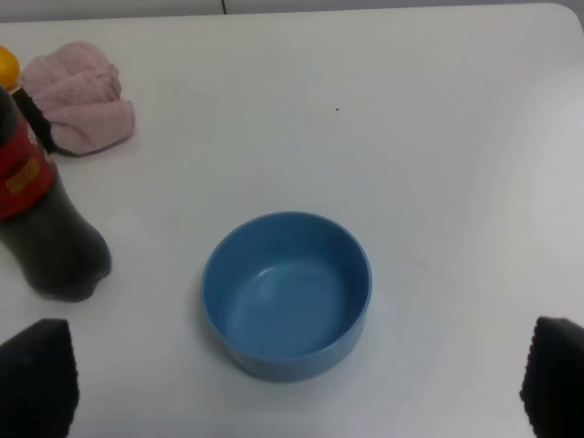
- Point to a blue bowl, then give the depth in millimetres. Don't guess: give "n/a" if it isn't shown.
= 286,291, 410 mm
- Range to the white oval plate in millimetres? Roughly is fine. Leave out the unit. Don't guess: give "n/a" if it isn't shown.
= n/a
